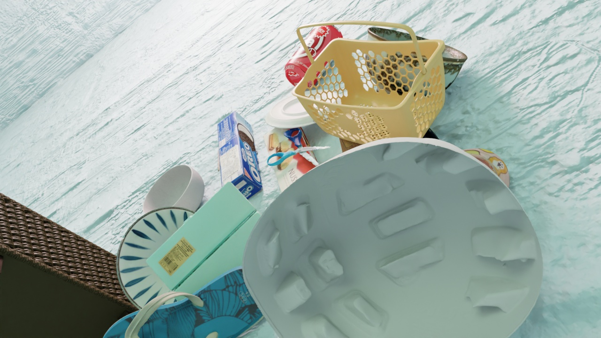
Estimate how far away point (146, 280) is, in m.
0.69
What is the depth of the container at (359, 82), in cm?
57.6
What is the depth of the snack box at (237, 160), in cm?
87.1
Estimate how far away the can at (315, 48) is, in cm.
92.6
